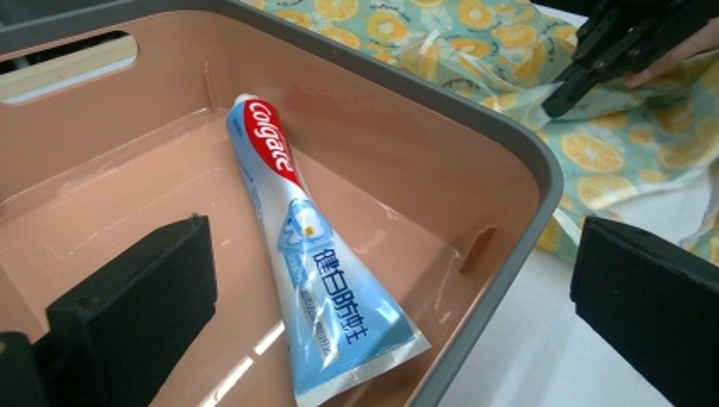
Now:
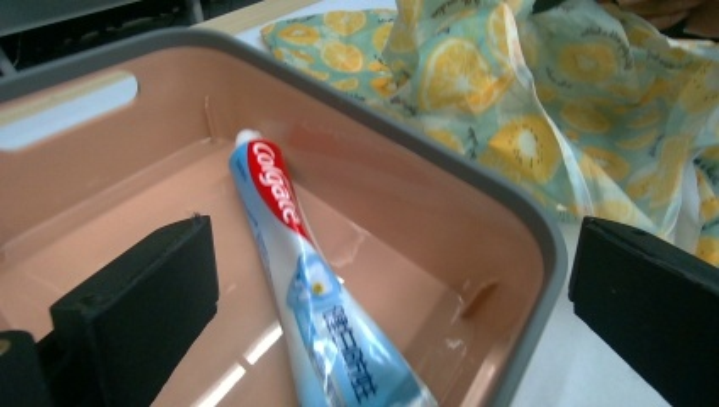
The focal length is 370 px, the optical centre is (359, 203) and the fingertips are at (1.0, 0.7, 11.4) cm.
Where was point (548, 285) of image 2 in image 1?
[542, 207]
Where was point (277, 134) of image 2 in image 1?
[275, 99]
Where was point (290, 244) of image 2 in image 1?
[282, 191]
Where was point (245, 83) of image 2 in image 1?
[242, 45]
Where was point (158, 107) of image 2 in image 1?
[158, 72]
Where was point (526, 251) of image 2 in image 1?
[522, 189]
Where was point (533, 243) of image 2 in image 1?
[529, 178]
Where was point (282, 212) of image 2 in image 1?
[275, 162]
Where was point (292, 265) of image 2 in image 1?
[284, 211]
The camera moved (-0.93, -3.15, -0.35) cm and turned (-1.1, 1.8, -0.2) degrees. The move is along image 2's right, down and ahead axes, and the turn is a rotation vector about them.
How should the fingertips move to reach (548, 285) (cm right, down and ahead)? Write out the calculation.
In image 1: (542, 207)
Lens distortion: small
Without the rotation = (542, 207) rotated by (1.1, -1.8, 0.2) degrees = (528, 200)
Disparity in y = 200 - 285 = -85 px
Pixels from centre = 200 - 203 = -3 px
Depth = (focal length · move down - pixels from centre · move ahead) / disparity = (370 · (-3.15) - (-3) · (-0.35)) / (-85) = (-1165.5 - 1.05) / (-85) = -1166.55 / (-85) = 13.7 cm
Right of the camera = (x - centre x) · depth / focal length = (548 - 359) · 13.7 / 370 = 7.0 cm
Down from the camera = (y - centre y) · depth / focal length = (285 - 203) · 13.7 / 370 = 3.0 cm
From the fingertips = (right, down, depth) - fingertips = (7.0, 3.0, 13.7) - (1.0, 0.7, 11.4) = (6.0, 2.3, 2.3) cm
Between the fingers? no
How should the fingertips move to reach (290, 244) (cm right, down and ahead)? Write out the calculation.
In image 1: (282, 191)
Lens distortion: small
Without the rotation = (282, 191) rotated by (1.1, -1.8, 0.2) degrees = (270, 183)
Disparity in y = 183 - 244 = -61 px
Pixels from centre = 183 - 203 = -20 px
Depth = (focal length · move down - pixels from centre · move ahead) / disparity = (370 · (-3.15) - (-20) · (-0.35)) / (-61) = (-1165.5 - 7) / (-61) = -1172.5 / (-61) = 19.2 cm
Right of the camera = (x - centre x) · depth / focal length = (290 - 359) · 19.2 / 370 = -3.6 cm
Down from the camera = (y - centre y) · depth / focal length = (244 - 203) · 19.2 / 370 = 2.1 cm
From the fingertips = (right, down, depth) - fingertips = (-3.6, 2.1, 19.2) - (1.0, 0.7, 11.4) = (-4.6, 1.4, 7.8) cm
Between the fingers? no
